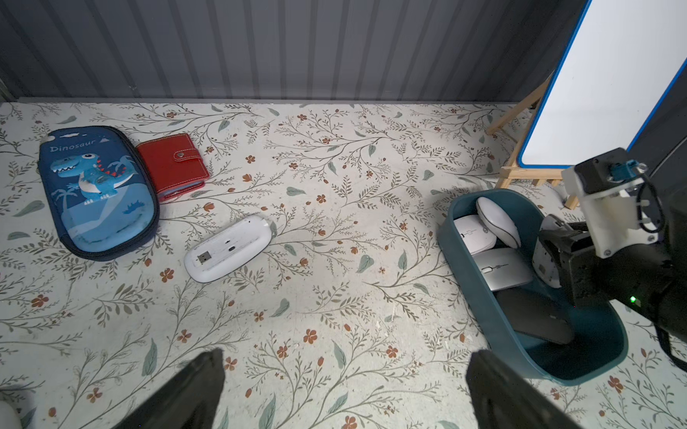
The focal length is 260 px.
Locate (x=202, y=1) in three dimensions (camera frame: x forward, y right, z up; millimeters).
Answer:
(424, -231, 326)

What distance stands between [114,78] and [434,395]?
715 millimetres

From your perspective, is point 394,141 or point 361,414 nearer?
point 361,414

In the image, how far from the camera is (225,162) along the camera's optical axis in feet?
1.440

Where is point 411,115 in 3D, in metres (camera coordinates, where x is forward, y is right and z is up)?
(0.596, 0.156, 0.211)

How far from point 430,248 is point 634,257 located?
22.0cm

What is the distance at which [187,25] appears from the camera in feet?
1.457

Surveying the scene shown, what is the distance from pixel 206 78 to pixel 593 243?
2.135 ft

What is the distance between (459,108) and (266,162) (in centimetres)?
48.6

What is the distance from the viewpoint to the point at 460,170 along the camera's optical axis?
52.6 centimetres

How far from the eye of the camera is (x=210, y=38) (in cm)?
46.5

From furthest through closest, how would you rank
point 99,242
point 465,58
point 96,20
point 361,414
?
point 465,58
point 96,20
point 99,242
point 361,414

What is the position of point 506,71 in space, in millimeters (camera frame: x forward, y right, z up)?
(639, 399, 328)

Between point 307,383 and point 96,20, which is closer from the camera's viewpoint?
point 307,383

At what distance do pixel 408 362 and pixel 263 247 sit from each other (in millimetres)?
231

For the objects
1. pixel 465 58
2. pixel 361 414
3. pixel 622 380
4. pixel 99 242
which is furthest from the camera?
pixel 465 58

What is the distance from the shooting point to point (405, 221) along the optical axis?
43.7cm

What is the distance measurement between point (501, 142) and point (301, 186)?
471mm

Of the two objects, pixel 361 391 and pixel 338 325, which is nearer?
pixel 361 391

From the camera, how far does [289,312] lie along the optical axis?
1.088ft

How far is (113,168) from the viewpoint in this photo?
14.00 inches

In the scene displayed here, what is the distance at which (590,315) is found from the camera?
0.355m

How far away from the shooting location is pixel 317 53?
520 millimetres
